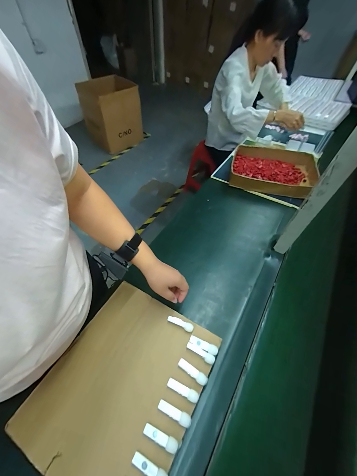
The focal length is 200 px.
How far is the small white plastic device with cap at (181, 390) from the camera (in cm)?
40.8
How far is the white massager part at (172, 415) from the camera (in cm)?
38.7
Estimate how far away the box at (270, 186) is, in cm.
92.1
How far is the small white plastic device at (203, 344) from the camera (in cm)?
45.8
